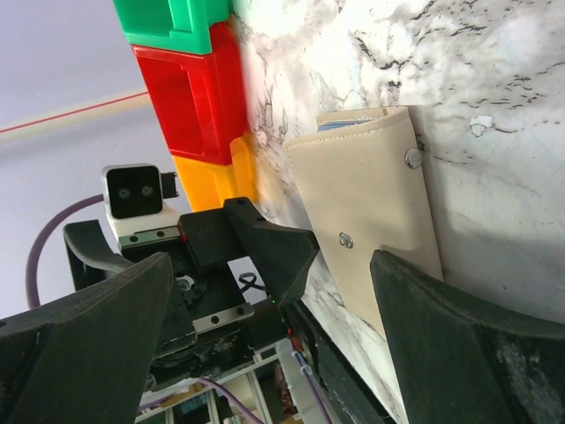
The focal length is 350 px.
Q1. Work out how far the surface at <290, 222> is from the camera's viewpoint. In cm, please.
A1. 32.2 cm

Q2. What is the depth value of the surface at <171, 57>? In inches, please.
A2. 10.4 in

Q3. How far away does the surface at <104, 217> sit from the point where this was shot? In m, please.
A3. 0.655 m

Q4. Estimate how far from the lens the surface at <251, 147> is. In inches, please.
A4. 14.4 in

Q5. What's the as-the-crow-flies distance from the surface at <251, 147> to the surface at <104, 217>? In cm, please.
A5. 42.9 cm

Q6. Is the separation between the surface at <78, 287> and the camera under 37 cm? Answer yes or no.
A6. yes

